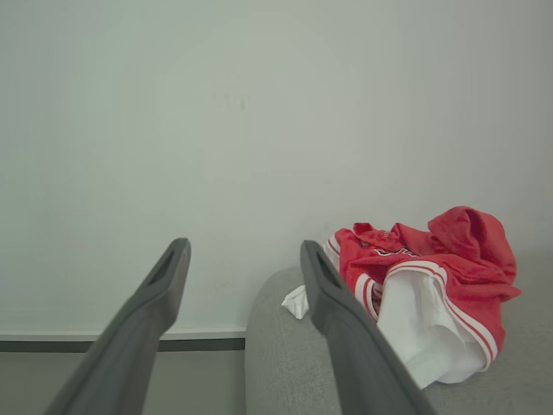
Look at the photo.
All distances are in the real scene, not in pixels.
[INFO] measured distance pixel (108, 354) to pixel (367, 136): 0.583 m
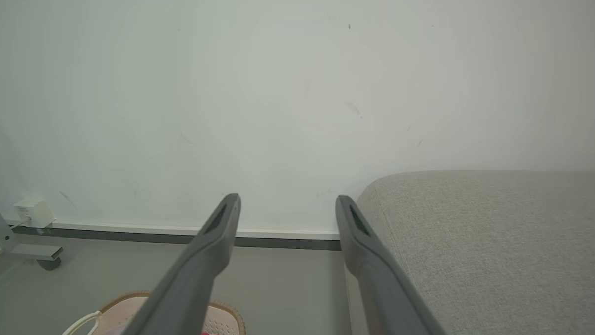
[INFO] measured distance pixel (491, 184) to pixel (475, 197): 0.055 m
